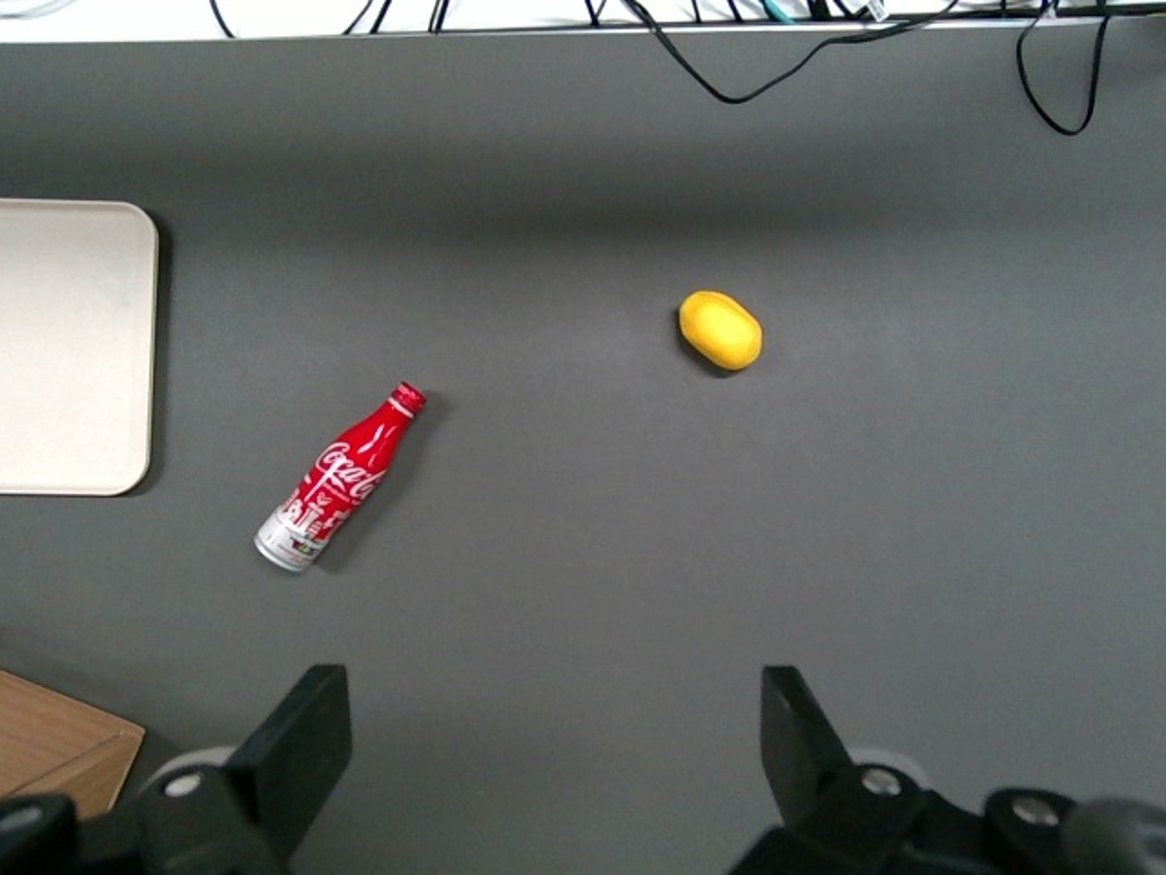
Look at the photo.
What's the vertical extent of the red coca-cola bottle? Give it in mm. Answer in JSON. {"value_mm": 43}
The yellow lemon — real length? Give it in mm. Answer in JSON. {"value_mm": 80}
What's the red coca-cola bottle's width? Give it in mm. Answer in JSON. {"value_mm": 53}
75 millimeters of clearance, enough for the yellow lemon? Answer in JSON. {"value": true}
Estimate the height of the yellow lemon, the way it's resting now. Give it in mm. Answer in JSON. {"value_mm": 55}
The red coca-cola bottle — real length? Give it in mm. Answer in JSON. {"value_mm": 196}
